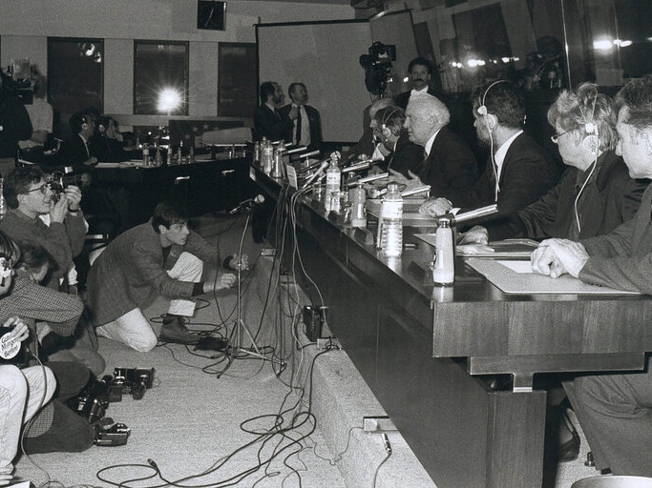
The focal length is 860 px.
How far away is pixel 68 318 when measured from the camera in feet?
10.2

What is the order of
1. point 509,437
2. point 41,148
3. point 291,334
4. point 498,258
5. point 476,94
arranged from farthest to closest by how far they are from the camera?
point 41,148
point 291,334
point 476,94
point 498,258
point 509,437

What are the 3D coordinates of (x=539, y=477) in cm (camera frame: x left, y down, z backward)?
(-46, 51, -187)

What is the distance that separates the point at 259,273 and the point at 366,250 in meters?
3.13

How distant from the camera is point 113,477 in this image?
2860mm

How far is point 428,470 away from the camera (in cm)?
231

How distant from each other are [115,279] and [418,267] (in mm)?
2708

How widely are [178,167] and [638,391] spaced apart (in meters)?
6.40

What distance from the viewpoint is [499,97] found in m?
3.38

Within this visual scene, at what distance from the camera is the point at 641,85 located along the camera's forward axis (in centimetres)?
212

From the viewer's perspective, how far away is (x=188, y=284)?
4.43 meters

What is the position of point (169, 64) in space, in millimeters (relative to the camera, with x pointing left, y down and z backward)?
(2298, -2641, -12588)

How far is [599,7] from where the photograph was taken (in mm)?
5035

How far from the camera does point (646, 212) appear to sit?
2.25 meters

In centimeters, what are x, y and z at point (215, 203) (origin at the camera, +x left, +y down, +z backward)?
(116, -43, -903)

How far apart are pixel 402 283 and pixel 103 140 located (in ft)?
21.0

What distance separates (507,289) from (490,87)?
171 cm

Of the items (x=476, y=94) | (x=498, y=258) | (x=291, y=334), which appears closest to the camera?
(x=498, y=258)

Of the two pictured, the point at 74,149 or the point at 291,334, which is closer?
the point at 291,334

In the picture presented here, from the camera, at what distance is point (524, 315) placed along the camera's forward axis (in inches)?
71.2

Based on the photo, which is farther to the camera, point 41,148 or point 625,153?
point 41,148

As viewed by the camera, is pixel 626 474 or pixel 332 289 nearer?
pixel 626 474

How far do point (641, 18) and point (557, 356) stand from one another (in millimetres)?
3507
